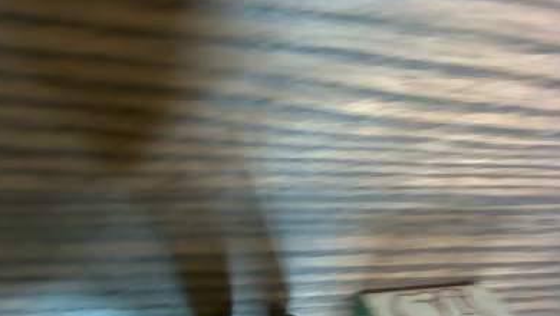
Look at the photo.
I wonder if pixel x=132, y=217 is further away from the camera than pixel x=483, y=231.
No.
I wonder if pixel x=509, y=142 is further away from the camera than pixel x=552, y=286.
No.
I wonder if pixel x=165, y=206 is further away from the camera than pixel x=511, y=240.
No.
